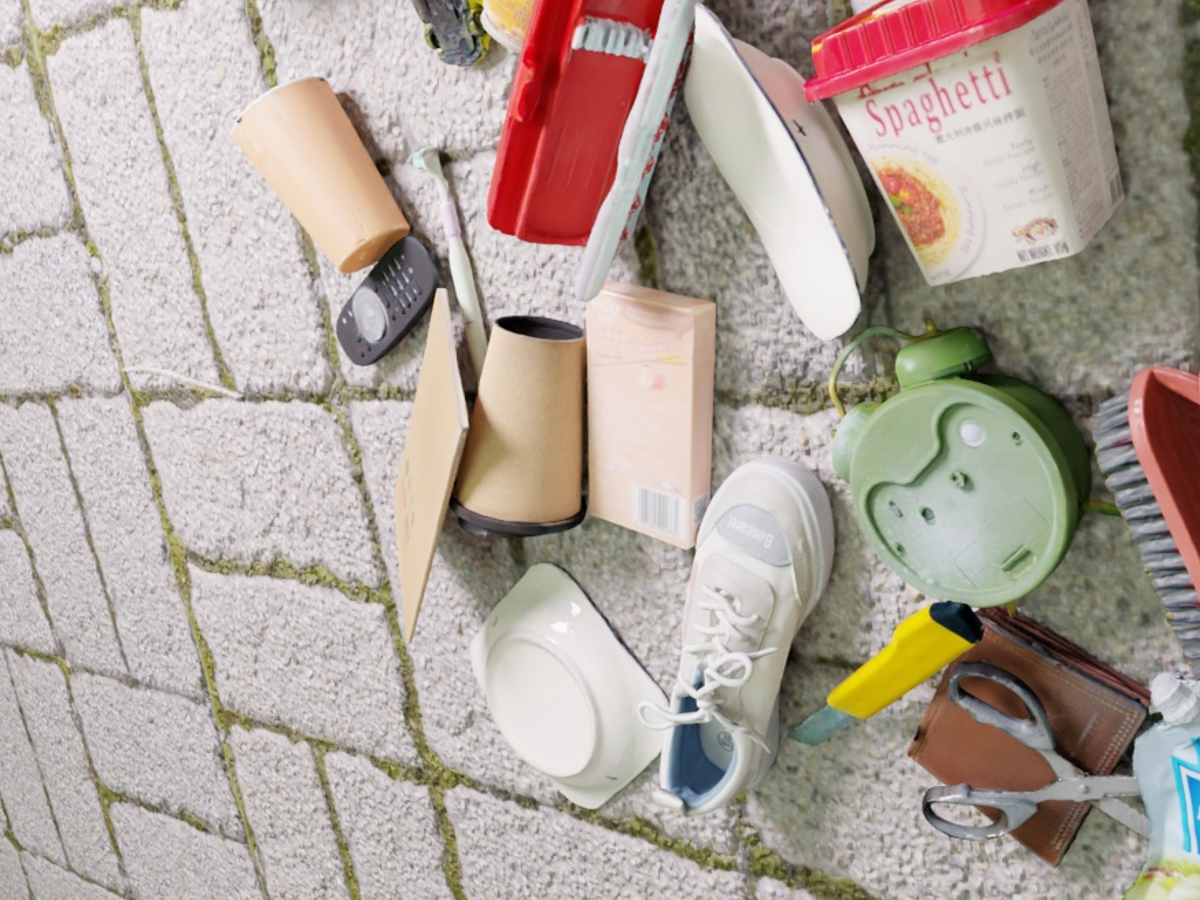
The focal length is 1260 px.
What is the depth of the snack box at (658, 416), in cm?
78.5
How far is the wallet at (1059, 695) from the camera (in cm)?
67.9
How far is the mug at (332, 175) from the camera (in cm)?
88.5
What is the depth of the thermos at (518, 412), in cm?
82.1
